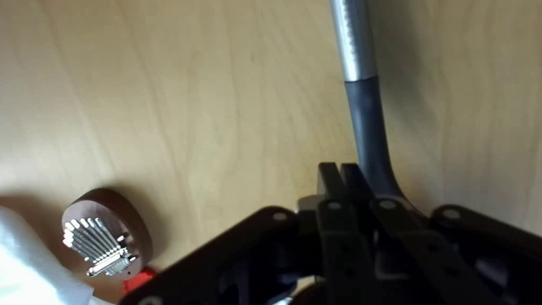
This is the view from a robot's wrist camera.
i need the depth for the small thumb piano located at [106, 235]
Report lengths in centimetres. Approx. 27 cm.
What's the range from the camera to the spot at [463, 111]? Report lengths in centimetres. Approx. 22 cm.
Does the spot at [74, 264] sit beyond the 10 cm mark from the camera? Yes.
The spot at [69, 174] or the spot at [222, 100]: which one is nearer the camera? The spot at [222, 100].
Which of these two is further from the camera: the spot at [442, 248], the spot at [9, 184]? The spot at [9, 184].
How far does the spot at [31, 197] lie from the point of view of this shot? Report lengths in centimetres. Approx. 30 cm.
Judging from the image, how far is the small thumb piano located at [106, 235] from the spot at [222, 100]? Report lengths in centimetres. Approx. 13 cm.
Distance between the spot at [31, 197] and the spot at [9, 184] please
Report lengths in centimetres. Approx. 2 cm.
